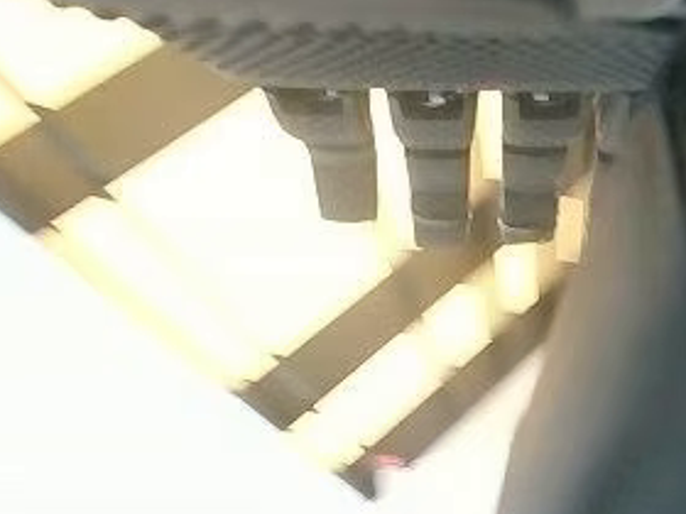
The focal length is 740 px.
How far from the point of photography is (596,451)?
58mm

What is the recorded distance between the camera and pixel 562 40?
0.059 m

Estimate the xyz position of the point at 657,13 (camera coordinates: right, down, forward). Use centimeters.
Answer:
(2.3, -1.8, 5.2)

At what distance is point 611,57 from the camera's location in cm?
5.9

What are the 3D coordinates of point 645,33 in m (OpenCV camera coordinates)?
(0.023, -0.017, 0.054)

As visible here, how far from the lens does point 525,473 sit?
0.228ft

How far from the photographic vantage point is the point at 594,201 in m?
0.060

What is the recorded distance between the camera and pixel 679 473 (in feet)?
0.174

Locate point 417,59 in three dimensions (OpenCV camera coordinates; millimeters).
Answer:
(7, -19, 72)

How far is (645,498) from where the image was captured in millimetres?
56

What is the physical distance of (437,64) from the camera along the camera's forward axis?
7.2 cm

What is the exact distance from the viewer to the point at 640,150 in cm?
5.5
